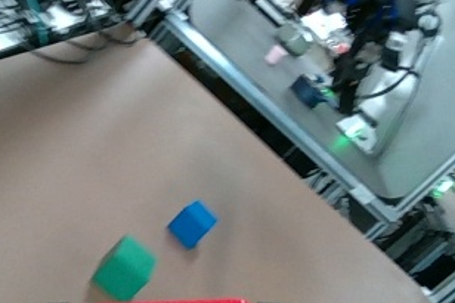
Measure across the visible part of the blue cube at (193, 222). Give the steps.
Physical size ≈ 6.5 cm
Edges: (178, 238), (207, 209)
Size in pixels = √((207 − 178)² + (238 − 209)²) = 41 px
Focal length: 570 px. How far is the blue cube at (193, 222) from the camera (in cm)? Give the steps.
Distance = focal length × physical size / size in pixels = 570 × 6.5 / 41 = 90.4 cm
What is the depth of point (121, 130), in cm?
102.7
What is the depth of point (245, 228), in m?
1.082
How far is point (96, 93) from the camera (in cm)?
106.8
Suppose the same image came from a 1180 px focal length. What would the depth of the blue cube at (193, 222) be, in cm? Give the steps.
Distance = focal length × physical size / size in pixels = 1180 × 6.5 / 41 = 187.1 cm
